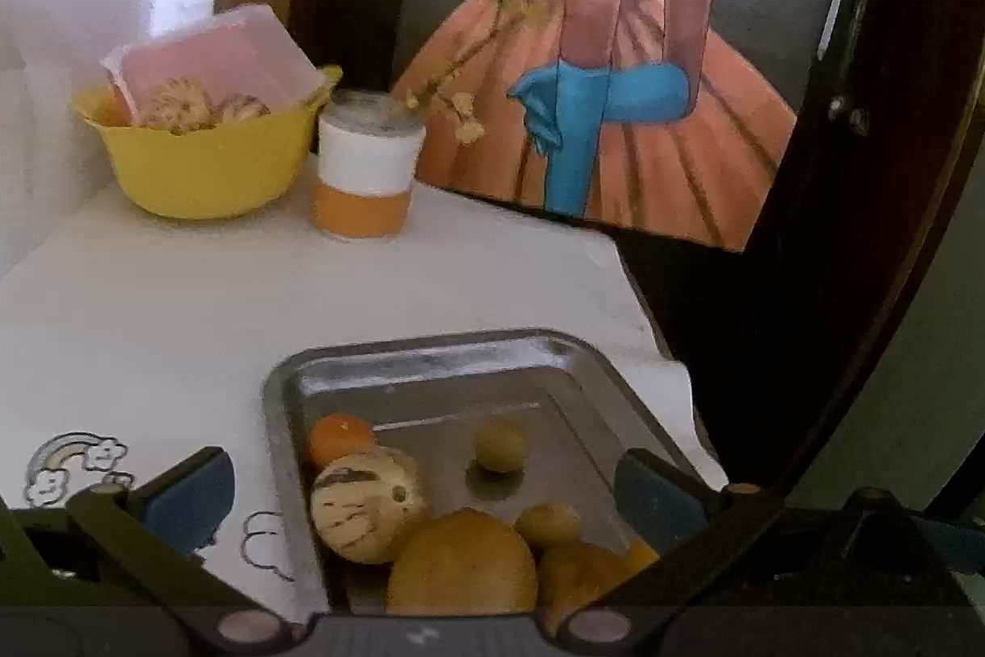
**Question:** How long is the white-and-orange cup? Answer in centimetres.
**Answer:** 11.5 centimeters

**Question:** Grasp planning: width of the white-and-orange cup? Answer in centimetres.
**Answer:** 7.4 centimeters

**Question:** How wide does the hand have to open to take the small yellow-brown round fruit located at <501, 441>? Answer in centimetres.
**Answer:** 2.6 centimeters

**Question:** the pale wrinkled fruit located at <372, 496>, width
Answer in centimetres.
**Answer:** 4.7 centimeters

